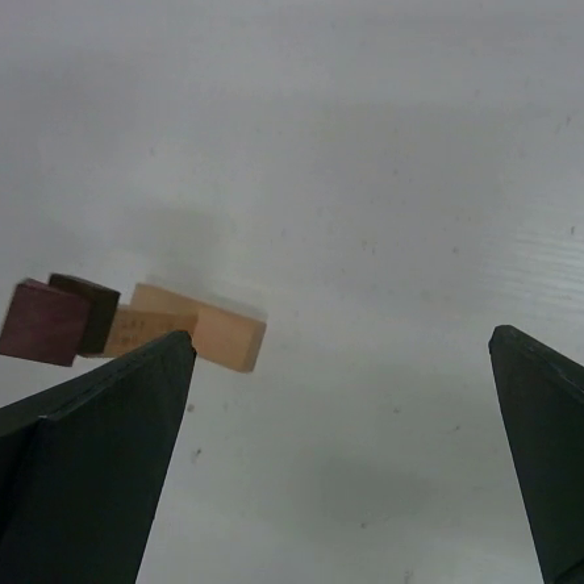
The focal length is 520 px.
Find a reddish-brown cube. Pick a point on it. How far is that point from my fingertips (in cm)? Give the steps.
Where the fingertips would meet: pixel (340, 339), depth ≈ 14.9 cm
Reddish-brown cube: pixel (45, 324), depth ≈ 21.2 cm
Forward = object depth − fingertip depth = 21.2 − 14.9 = 6.3 cm
Right of the fingertips ≈ -12.4 cm
Down from the fingertips ≈ 0.2 cm
Total distance = √(forward² + right² + down²) = √(6.3² + (-12.4)² + 0.2²) = 13.9 cm
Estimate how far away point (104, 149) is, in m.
0.365
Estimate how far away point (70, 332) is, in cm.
21.6
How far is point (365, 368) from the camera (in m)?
0.286
